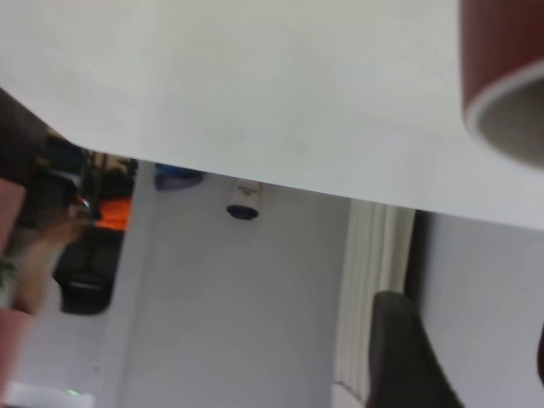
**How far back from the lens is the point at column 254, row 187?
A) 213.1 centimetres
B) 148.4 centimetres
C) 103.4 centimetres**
B)

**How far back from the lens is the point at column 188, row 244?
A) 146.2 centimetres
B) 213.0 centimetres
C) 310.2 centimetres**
A)

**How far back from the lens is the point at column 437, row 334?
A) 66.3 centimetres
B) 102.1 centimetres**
B)

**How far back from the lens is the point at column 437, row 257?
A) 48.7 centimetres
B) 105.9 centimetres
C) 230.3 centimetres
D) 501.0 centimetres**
B)

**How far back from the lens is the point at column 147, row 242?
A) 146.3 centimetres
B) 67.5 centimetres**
A)

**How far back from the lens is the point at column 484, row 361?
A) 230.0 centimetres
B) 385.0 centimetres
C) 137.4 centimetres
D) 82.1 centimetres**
D)

